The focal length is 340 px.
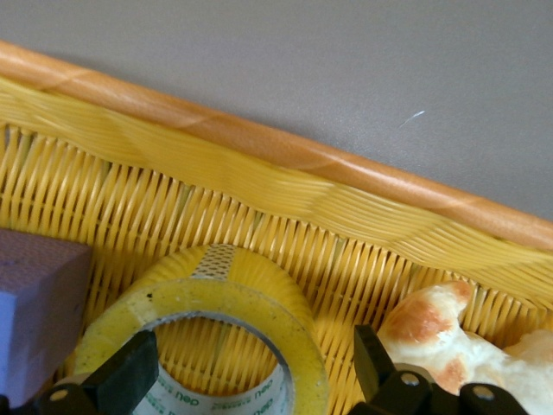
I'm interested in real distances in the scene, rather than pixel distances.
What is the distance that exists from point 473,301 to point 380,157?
9.4cm

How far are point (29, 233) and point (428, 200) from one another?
0.198 m

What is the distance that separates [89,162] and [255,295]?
116 millimetres

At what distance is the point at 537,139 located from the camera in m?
0.183

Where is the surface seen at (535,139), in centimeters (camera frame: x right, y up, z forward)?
(14.2, 3.8, 18.3)

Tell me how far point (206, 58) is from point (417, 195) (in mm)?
128

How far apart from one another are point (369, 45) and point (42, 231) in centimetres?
20.2

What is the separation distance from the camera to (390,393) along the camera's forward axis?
0.098m

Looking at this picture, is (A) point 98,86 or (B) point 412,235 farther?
(B) point 412,235

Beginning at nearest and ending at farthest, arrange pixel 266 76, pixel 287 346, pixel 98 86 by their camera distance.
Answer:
pixel 98 86
pixel 287 346
pixel 266 76

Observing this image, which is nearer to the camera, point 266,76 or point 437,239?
point 437,239

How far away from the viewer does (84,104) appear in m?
0.110

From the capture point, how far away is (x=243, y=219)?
0.181m

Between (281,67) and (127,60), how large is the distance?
0.264ft

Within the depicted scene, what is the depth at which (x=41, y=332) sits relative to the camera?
15.0 cm

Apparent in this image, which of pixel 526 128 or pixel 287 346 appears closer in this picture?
pixel 287 346

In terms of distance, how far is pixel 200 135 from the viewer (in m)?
0.109

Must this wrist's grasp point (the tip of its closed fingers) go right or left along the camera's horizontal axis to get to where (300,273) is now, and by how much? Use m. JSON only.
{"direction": "right", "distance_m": 0.023}

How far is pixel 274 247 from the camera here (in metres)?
0.183

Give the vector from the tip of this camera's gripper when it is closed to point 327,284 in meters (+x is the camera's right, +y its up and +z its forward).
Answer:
(0.038, 0.018, 0.022)

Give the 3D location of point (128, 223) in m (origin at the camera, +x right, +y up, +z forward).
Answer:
(-0.081, -0.008, 0.180)

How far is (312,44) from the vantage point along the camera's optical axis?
17.4 cm

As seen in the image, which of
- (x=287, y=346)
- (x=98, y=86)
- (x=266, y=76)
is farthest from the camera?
(x=266, y=76)

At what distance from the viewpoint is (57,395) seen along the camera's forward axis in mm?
100

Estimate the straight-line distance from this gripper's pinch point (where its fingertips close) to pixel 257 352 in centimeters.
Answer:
3.5

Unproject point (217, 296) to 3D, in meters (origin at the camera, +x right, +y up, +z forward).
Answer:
(-0.024, -0.034, 0.131)

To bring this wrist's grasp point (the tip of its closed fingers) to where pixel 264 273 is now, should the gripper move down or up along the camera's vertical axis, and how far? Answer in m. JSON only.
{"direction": "up", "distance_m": 0.030}
